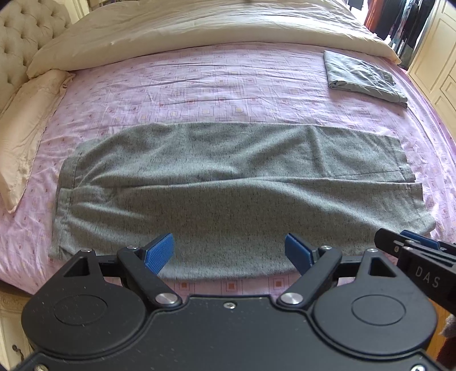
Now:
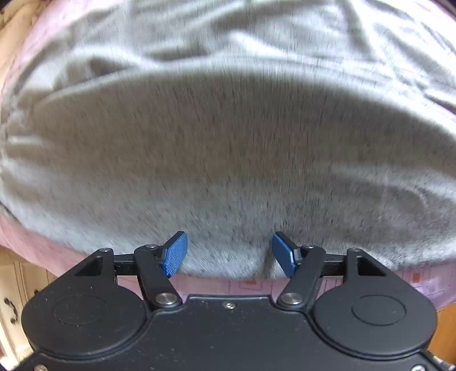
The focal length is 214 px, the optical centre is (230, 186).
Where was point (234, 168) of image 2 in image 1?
[261, 232]
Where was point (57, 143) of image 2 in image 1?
[148, 217]
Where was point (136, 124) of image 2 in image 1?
[211, 212]
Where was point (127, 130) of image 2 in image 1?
[205, 215]
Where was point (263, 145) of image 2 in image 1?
[272, 221]
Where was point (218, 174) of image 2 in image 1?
[254, 235]
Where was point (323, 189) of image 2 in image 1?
[299, 237]
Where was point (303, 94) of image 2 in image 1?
[288, 198]
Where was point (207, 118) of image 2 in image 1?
[248, 211]
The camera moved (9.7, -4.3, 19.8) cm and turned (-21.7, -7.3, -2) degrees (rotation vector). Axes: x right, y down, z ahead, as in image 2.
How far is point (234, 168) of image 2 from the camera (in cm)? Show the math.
In image 1: (261, 232)
Lens distortion: small
Corrected for the turn = (261, 232) rotated by (21.7, 7.3, 2) degrees = (289, 152)
Disparity in x = 289 − 234 = 55 px
Pixels from centre = 289 − 230 = 59 px
Depth = (focal length × move right − pixels from centre × move ahead) ÷ disparity = (214 × 9.7 − 59 × 19.8) ÷ 55 = (2075.8 − 1168.2) ÷ 55 = 907.6 ÷ 55 = 16.5 cm
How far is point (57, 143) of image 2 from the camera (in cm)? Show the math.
In image 1: (148, 217)
Lens distortion: too large to triangulate
Estimated depth ≈ 18.2 cm
